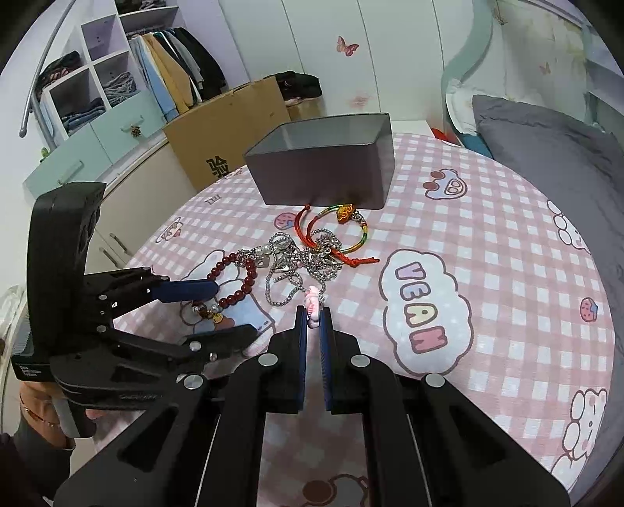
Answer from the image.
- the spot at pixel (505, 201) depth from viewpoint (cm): 18.1
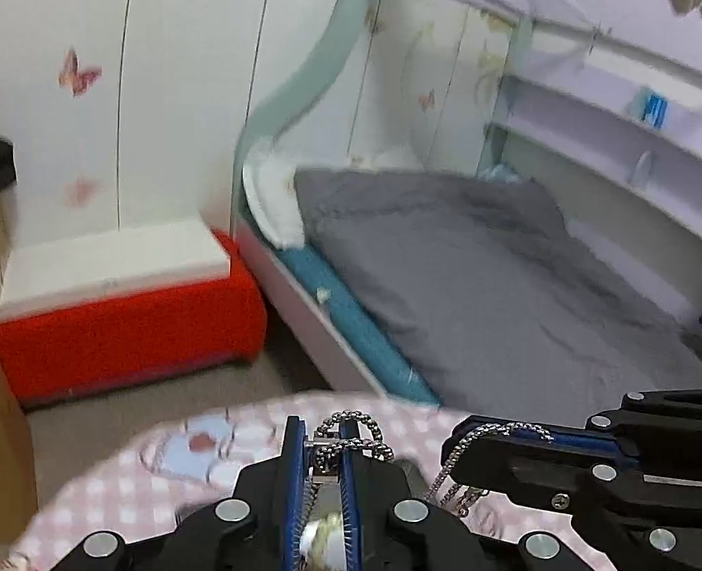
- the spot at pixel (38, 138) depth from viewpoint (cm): 88.1
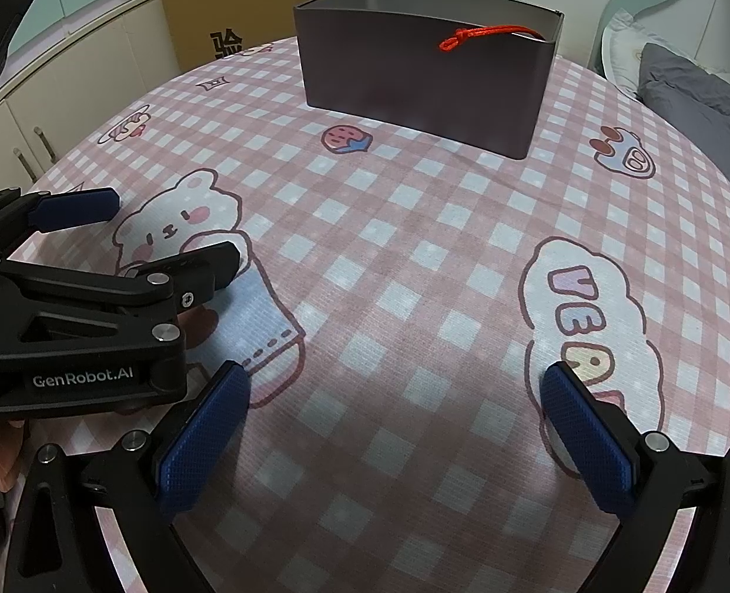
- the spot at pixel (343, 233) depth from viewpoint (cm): 14.7
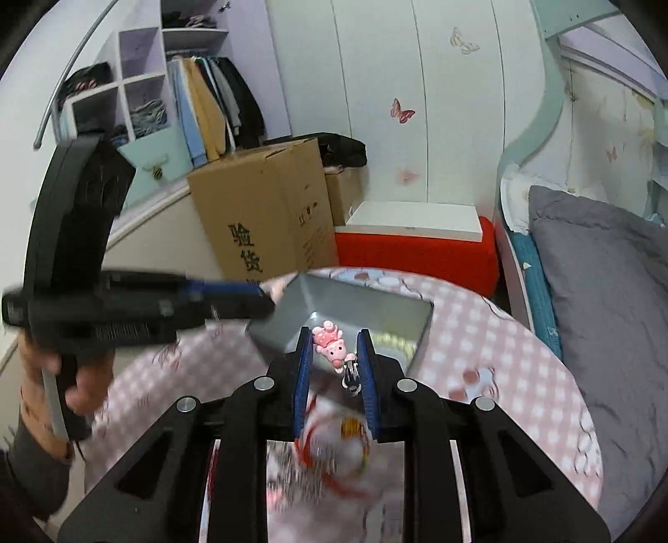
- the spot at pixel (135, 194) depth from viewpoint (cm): 75.2
